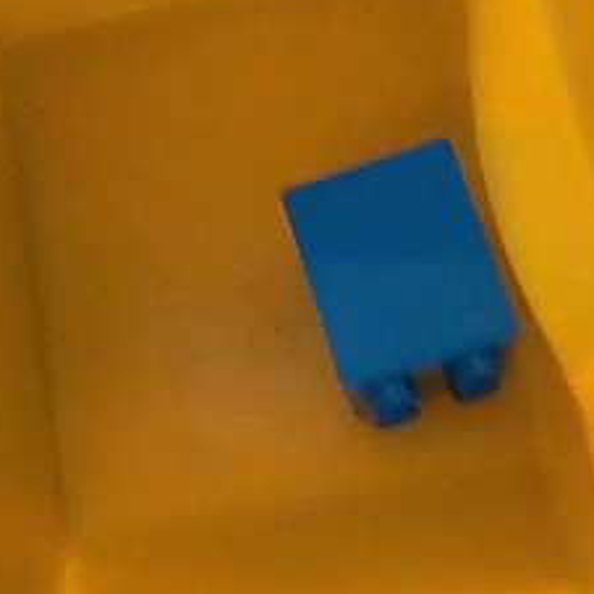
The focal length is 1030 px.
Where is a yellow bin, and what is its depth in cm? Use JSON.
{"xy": [92, 3], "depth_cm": 22.3}
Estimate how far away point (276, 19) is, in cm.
22.4
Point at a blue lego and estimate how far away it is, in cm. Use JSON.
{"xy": [393, 247], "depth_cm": 17.8}
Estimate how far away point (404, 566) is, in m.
0.200
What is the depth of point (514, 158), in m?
0.172
